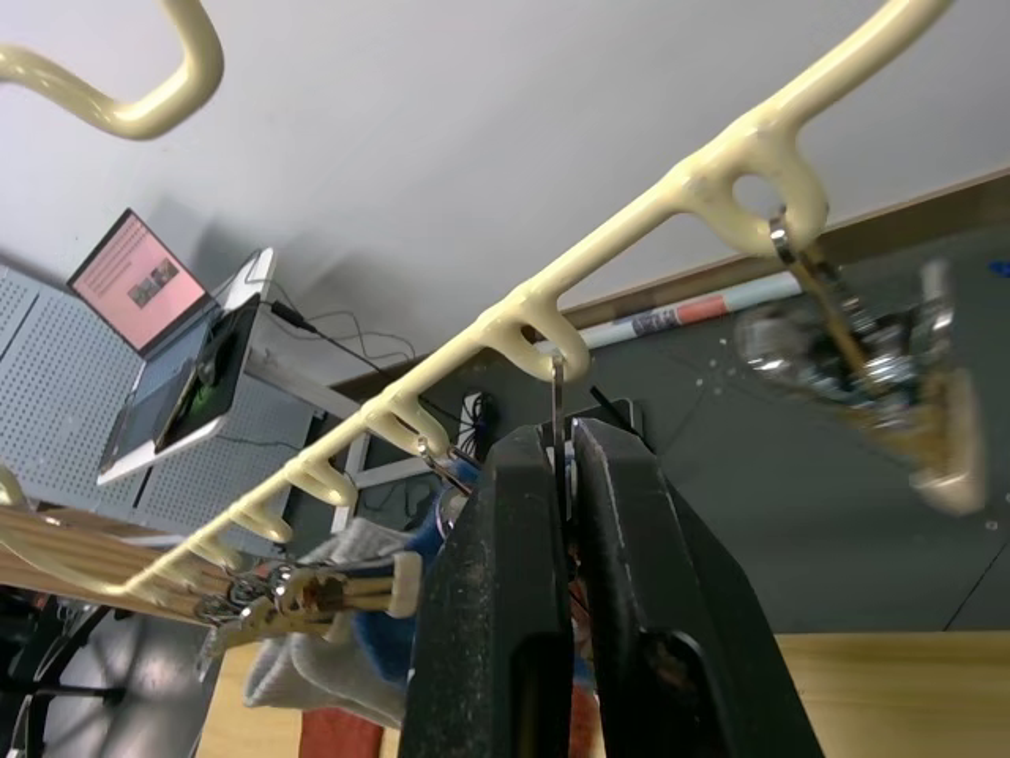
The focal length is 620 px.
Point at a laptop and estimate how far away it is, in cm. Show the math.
Position in the image: (158, 330)
Edges: (130, 210), (167, 426)
Size in the image = sqrt((167 - 130)^2 + (426 - 210)^2) = 219 px
Actual size ≈ 41.7 cm
Distance from the camera = focal length * actual size / size in the image = 620 * 41.7 / 219 = 118.1 cm
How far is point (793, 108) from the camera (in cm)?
8.6
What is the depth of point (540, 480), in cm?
7.7
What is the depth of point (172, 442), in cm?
105.5
